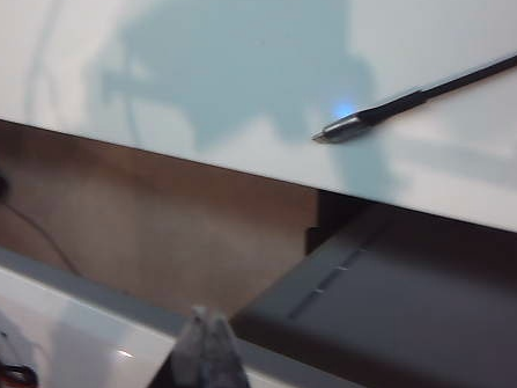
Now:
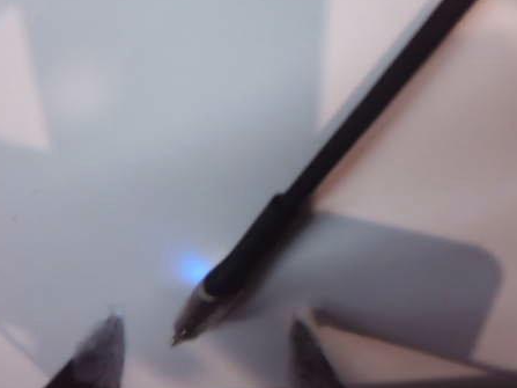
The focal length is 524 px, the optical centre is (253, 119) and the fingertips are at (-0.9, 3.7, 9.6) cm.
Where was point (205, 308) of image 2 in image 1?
[351, 124]
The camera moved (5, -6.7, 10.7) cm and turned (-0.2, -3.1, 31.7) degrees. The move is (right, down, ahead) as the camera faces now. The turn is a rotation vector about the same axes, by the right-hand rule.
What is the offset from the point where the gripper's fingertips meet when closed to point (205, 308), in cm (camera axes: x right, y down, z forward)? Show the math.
Match in image 1: (351, 124)
Lens distortion: small
Corrected for the turn = (351, 124) rotated by (0.2, 3.1, -31.7) degrees = (367, 62)
Disparity in y = 62 - 308 = -246 px
Pixels from centre = 62 - 119 = -57 px
Depth = (focal length × move down - pixels from centre × move ahead) / disparity = (524 × (-6.7) - (-57) × 10.7) / (-246) = (-3510.8 - (-609.9)) / (-246) = -2900.9 / (-246) = 11.8 cm
Right of the camera = (x - centre x) × depth / focal length = (205 - 253) × 11.8 / 524 = -1.1 cm
Down from the camera = (y - centre y) × depth / focal length = (308 - 119) × 11.8 / 524 = 4.3 cm
From the fingertips = (right, down, depth) - fingertips = (-1.1, 4.3, 11.8) - (-0.9, 3.7, 9.6) = (-0.2, 0.6, 2.2) cm
Between the fingers? no
